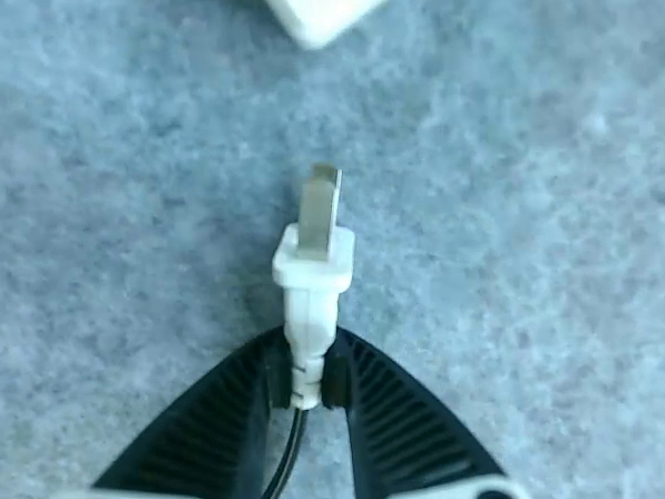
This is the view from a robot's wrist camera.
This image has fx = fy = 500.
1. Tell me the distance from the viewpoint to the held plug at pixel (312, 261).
About 9.9 cm
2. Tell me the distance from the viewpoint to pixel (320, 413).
About 13.3 cm
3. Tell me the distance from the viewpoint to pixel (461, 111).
About 10.1 cm
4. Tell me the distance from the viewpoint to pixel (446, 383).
About 12.6 cm
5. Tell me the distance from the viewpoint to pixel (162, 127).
About 10.3 cm
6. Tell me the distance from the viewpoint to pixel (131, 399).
About 12.7 cm
